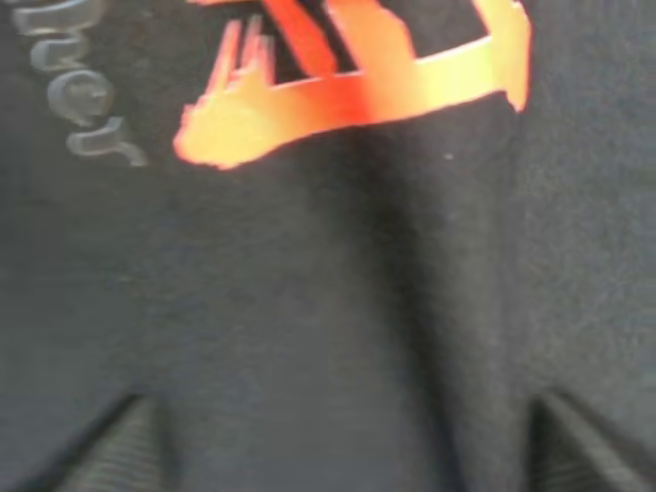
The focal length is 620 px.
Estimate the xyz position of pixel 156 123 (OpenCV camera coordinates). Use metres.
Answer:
(-0.027, -0.020, 0.100)

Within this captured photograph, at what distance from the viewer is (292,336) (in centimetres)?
11.4

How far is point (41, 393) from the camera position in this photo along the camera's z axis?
119 millimetres

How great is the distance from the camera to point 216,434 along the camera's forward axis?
0.122 m

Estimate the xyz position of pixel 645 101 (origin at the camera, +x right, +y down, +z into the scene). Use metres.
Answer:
(0.051, -0.024, 0.100)

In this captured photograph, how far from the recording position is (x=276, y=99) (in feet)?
0.325

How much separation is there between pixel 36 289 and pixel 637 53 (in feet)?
0.354

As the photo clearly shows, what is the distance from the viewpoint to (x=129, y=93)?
3.87 inches

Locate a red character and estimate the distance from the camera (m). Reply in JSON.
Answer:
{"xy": [350, 82], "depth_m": 0.098}

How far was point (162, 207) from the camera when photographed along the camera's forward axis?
106 mm

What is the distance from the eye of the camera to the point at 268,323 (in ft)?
0.372

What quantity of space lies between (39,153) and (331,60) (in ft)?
0.164

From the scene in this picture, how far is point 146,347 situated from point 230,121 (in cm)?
4.6

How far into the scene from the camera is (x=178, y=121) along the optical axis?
10.0 centimetres
